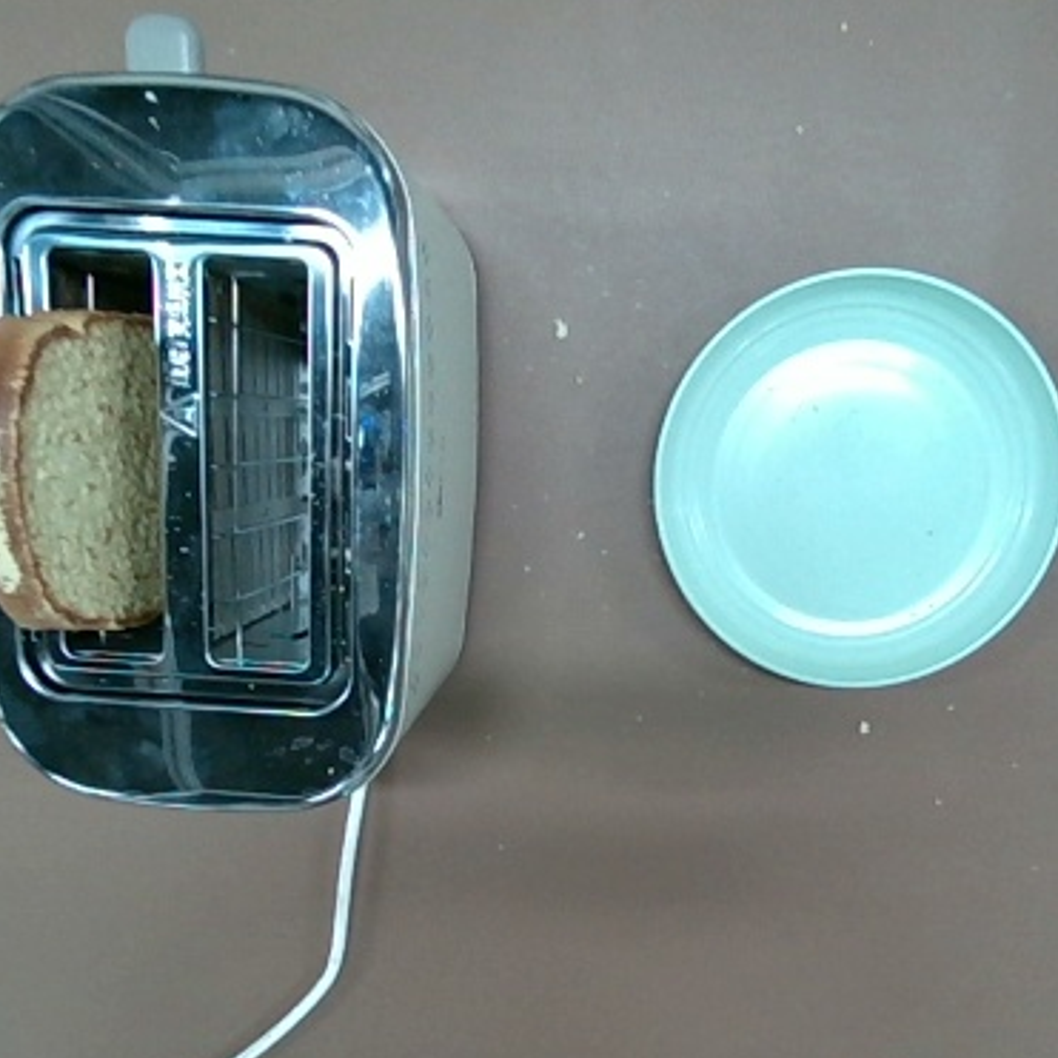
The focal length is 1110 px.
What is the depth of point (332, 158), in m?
0.35
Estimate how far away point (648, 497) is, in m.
0.55
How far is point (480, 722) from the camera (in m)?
0.58
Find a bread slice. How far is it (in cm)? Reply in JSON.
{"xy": [61, 394], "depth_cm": 34.4}
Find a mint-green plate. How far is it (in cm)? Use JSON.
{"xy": [865, 449], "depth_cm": 54.0}
